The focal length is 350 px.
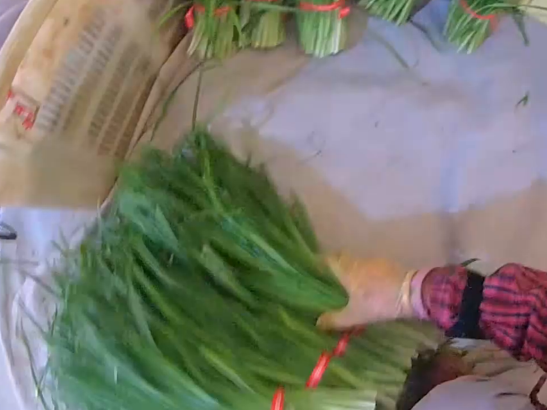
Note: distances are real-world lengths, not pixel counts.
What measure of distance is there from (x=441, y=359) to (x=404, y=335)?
0.503 feet

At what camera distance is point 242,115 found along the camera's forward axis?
56.3cm

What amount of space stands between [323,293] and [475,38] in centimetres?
49.7

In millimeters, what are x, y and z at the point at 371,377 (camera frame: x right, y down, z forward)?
(107, 196, 347)

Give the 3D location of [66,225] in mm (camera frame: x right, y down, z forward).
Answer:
(-293, 31, 429)

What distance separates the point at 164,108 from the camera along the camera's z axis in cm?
59.1

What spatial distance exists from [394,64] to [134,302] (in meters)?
0.535

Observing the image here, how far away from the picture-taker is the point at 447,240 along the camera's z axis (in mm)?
493

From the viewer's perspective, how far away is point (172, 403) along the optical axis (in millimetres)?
304

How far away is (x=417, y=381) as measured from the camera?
1.576ft

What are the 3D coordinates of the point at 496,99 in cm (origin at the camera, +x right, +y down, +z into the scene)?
(38.7, -18.2, 49.7)

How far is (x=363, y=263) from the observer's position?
40.1 cm

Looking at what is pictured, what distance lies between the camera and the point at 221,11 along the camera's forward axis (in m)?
0.488

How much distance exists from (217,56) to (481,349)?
0.664m

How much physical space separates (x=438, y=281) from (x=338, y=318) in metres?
0.124

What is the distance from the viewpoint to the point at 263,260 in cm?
42.2

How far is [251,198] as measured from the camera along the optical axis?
0.502 m

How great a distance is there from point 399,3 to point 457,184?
32.7cm

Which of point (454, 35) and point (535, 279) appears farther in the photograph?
point (454, 35)

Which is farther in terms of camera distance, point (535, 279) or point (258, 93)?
point (258, 93)
